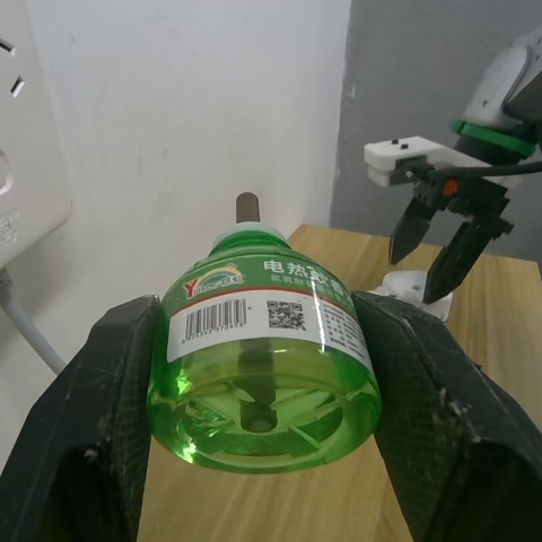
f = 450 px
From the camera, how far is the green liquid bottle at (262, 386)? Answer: 73 mm
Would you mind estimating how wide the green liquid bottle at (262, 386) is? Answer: 37 mm
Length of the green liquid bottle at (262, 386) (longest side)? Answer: 57 mm
